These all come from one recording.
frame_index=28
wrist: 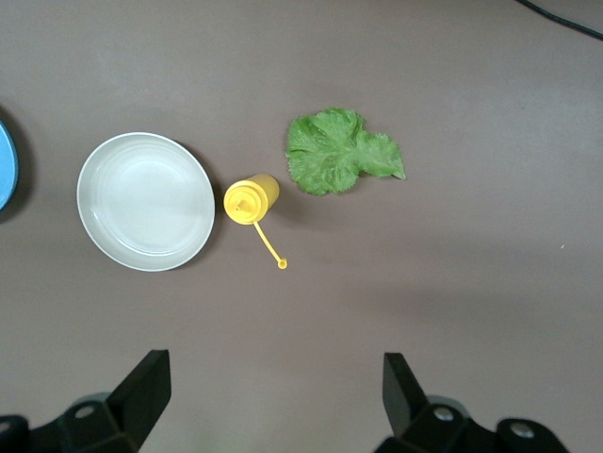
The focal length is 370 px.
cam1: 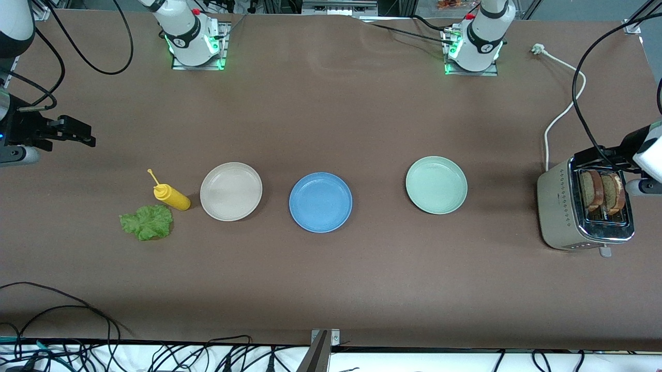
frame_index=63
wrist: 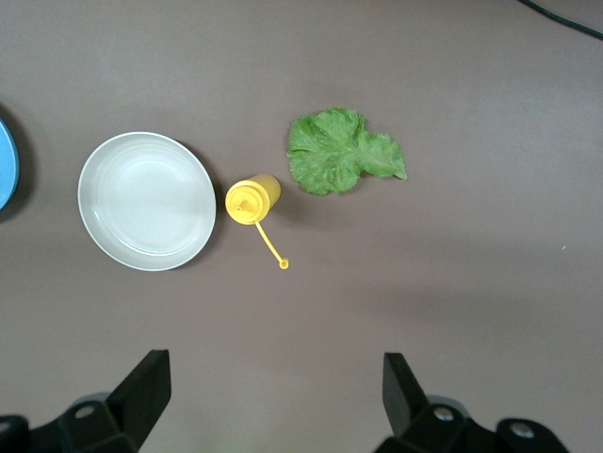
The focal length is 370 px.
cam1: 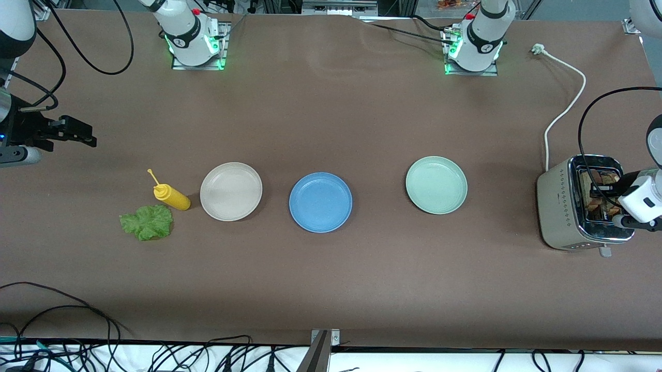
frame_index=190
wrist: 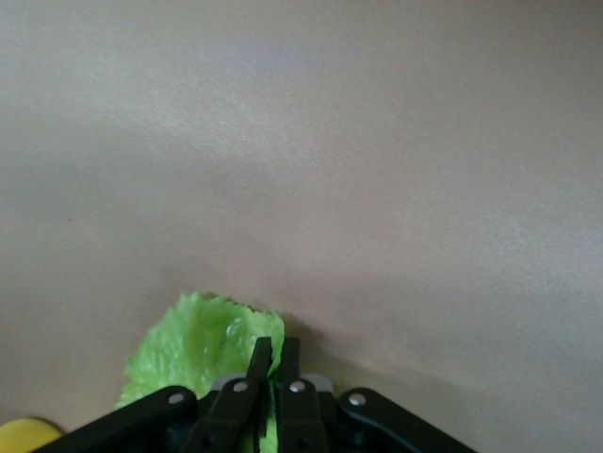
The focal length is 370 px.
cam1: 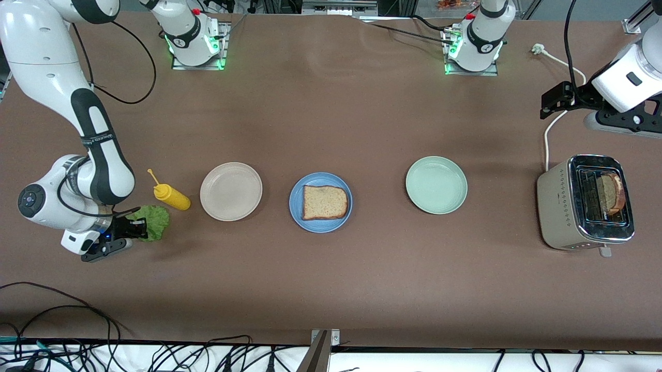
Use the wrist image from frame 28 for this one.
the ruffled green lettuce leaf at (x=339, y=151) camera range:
498 mm.
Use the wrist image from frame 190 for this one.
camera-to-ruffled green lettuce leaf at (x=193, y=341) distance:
162 mm.
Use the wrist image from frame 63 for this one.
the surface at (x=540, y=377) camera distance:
575 mm.
